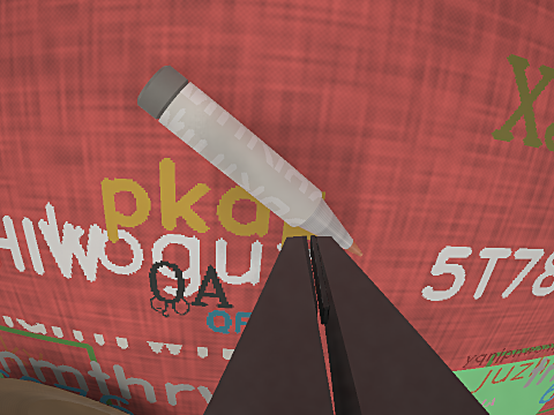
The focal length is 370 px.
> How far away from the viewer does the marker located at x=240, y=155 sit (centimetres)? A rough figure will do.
10cm.
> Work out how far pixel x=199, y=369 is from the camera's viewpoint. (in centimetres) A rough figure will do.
16cm.
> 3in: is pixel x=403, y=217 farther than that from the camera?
Yes.
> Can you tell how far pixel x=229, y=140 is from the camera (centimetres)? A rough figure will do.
10cm.
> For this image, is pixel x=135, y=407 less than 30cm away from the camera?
Yes.
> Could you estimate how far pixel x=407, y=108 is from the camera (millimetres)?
110mm.
